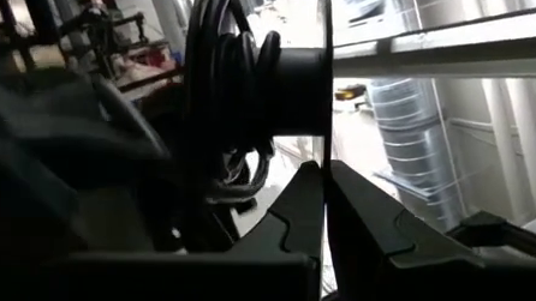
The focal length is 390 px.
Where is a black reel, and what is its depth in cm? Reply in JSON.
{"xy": [257, 89], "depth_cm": 11.7}
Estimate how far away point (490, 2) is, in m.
2.150
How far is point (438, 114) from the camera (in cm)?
291.1
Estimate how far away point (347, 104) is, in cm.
412.6
